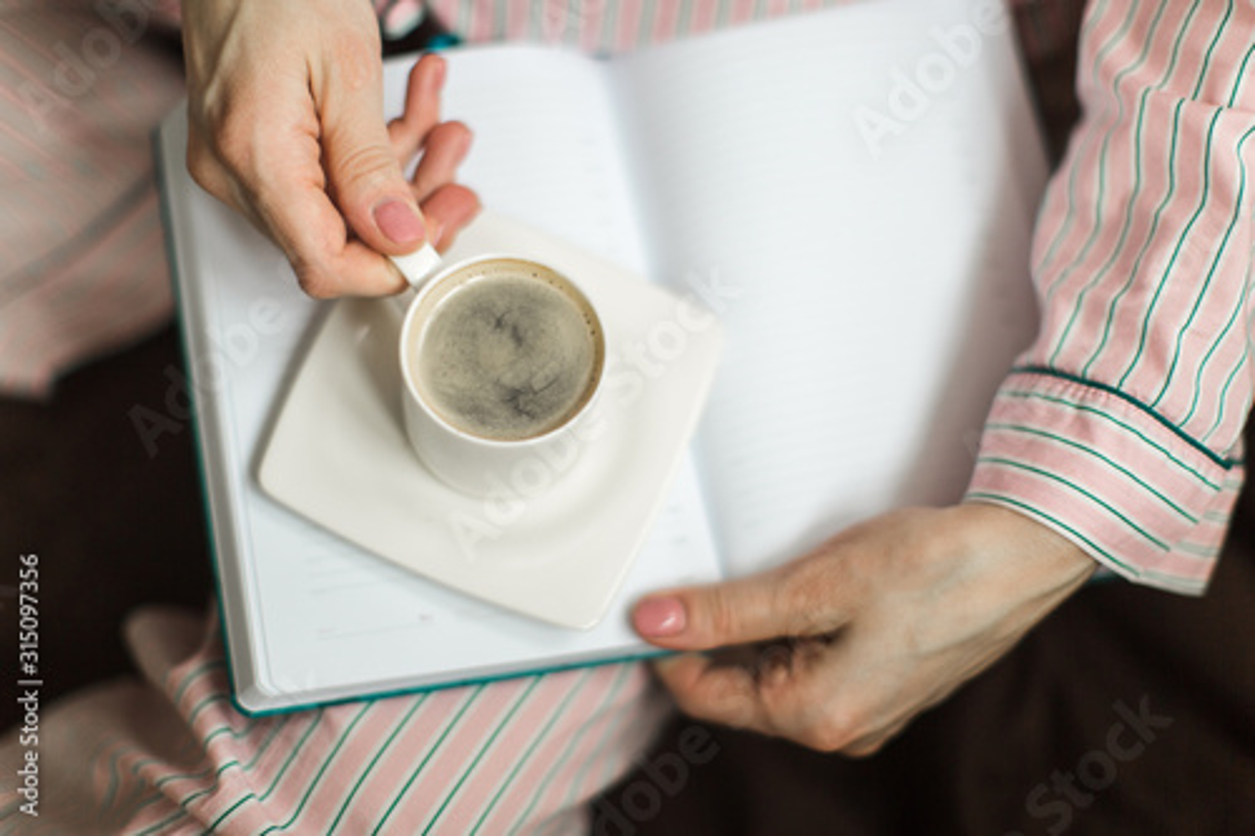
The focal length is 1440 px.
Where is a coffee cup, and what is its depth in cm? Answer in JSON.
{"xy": [495, 367], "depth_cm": 42.3}
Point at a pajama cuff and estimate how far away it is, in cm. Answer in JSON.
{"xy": [1108, 478], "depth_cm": 43.2}
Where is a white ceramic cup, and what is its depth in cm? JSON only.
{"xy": [465, 445], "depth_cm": 40.8}
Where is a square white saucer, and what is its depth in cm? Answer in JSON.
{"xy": [520, 525], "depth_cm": 45.0}
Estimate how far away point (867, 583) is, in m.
0.45
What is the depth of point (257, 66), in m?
0.43
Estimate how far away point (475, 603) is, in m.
0.45
